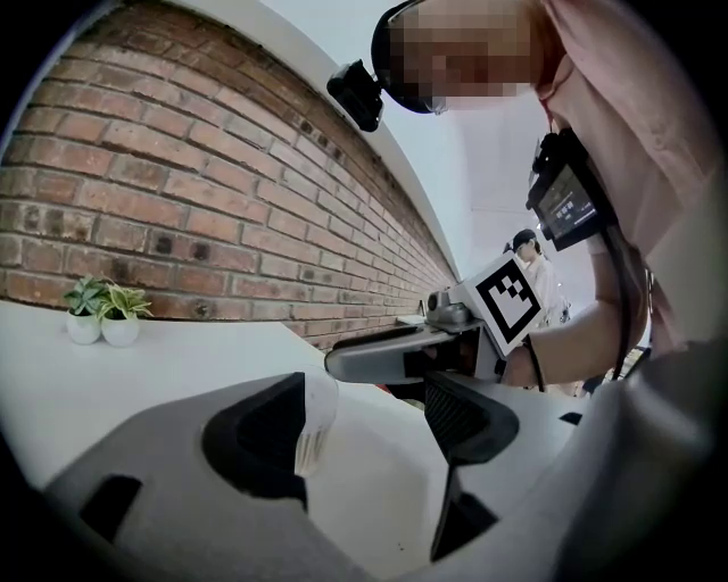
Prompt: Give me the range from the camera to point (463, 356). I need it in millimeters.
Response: 115 millimeters from the camera.

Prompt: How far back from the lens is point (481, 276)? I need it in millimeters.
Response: It's roughly 113 millimeters from the lens.

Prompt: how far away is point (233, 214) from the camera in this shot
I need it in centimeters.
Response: 30.3 centimeters.

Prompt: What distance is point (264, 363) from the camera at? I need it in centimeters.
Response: Looks like 24.7 centimeters.

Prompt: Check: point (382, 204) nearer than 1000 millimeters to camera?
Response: Yes

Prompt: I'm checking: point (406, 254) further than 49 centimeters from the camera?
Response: Yes

